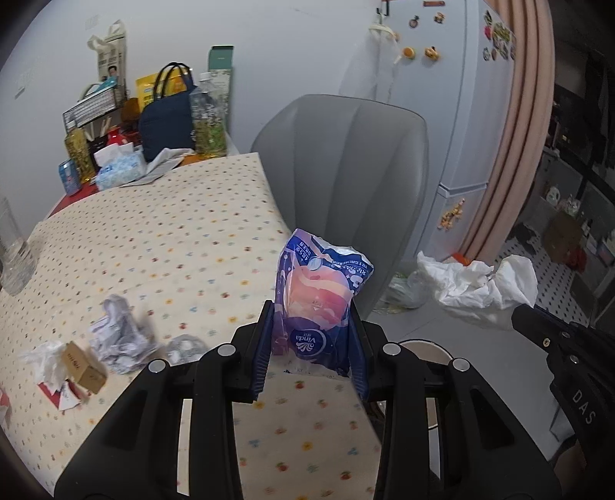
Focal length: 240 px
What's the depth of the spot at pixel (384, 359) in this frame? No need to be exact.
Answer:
~7 cm.
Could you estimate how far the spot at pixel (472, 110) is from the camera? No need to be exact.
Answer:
~59 cm.
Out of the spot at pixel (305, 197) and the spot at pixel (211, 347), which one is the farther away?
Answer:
The spot at pixel (305, 197).
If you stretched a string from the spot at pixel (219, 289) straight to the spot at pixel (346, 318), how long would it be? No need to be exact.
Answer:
~18 cm.
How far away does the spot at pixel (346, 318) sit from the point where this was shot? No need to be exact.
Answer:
~11 cm.
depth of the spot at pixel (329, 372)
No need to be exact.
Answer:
~11 cm.
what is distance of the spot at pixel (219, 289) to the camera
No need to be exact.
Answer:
~24 cm.
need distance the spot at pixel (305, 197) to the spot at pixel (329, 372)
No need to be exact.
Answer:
~57 cm.
